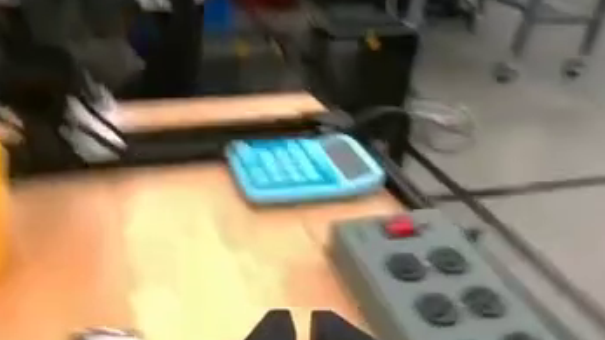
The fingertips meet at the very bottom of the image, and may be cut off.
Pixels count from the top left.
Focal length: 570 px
How far are you from the grey power strip? Measure from the fingertips. Reply in plain English.
From the end effector fingertips to the grey power strip it is 32.8 centimeters.
